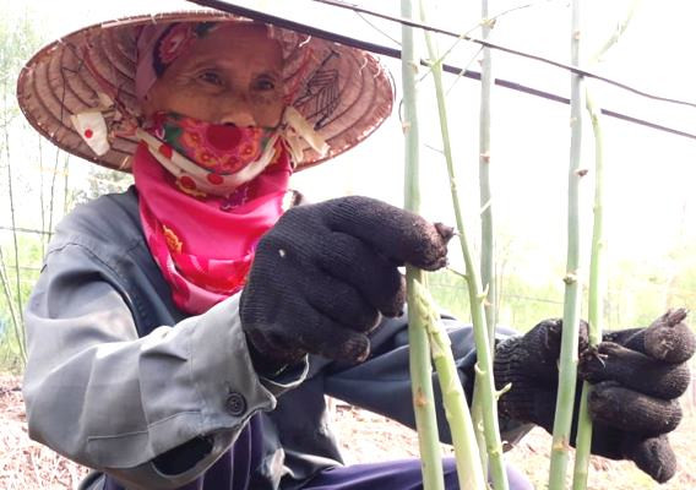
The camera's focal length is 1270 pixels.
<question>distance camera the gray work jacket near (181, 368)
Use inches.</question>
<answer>Depth: 39.4 inches.</answer>
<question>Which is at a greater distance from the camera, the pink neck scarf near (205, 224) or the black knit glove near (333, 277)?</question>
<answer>Probably the pink neck scarf.</answer>
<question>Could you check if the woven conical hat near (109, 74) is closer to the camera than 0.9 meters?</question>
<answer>no</answer>
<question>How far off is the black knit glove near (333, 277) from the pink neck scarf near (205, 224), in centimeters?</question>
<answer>Just about 36.1 centimeters.</answer>
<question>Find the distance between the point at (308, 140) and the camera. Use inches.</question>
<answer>54.4 inches.</answer>
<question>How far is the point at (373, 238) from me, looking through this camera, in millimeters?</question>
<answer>About 913 millimeters from the camera.</answer>
